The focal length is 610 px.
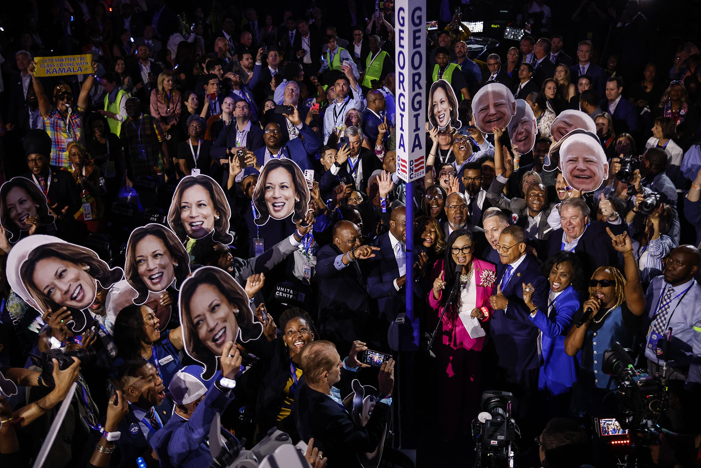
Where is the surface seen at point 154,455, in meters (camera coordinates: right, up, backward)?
(-1.25, -1.41, -3.87)

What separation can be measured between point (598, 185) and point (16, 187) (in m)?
5.13

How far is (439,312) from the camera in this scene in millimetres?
4906

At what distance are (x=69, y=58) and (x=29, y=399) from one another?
4.08m

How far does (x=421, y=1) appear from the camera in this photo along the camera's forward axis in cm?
390

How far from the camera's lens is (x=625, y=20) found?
1064cm

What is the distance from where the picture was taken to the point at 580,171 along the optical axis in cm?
557

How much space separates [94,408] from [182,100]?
19.4ft

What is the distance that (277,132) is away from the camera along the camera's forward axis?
6520 millimetres

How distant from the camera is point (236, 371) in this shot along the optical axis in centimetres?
384

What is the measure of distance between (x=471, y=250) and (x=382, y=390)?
1.36 meters

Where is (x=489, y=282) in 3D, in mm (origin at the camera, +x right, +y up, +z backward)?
(1090, -377, -4758)

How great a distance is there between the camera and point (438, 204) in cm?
561

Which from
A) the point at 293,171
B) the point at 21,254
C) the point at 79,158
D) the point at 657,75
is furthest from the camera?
the point at 657,75

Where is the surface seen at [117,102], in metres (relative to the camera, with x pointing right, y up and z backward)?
(-3.43, 1.93, -8.93)

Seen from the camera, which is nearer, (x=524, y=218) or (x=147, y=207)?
(x=524, y=218)

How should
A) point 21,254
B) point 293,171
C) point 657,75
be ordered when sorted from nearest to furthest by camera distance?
point 21,254, point 293,171, point 657,75

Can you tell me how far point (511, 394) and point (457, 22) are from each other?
27.5 feet

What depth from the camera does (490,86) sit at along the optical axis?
20.9 feet

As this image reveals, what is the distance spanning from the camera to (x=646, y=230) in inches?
206

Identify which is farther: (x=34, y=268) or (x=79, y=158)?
(x=79, y=158)

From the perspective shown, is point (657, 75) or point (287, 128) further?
point (657, 75)

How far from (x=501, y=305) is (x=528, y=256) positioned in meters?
0.47
